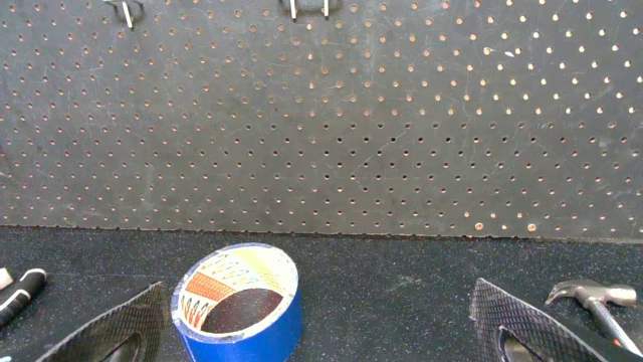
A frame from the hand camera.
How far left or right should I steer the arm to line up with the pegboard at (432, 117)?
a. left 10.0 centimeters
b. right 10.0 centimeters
b.

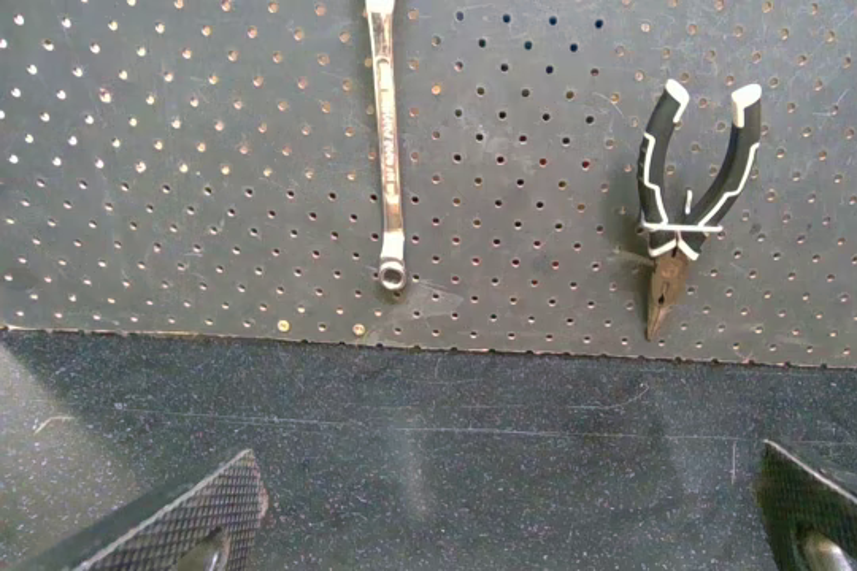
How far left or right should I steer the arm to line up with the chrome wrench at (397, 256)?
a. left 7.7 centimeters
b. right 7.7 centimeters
a.

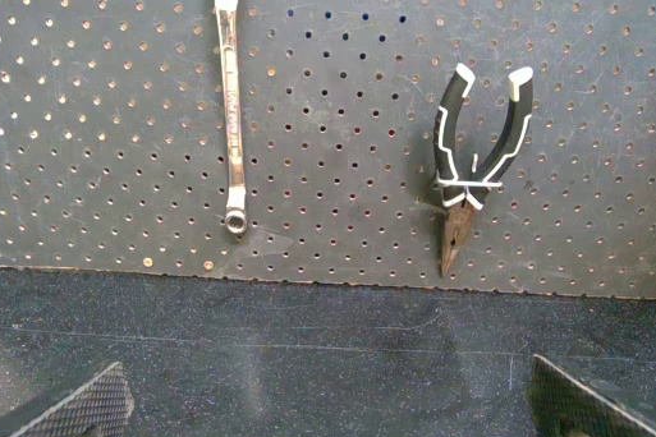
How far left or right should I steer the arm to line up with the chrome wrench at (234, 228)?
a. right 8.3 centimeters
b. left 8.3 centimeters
b.

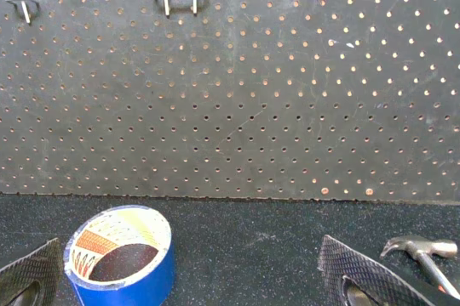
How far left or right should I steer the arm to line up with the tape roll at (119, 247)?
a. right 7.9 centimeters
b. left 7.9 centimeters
b.

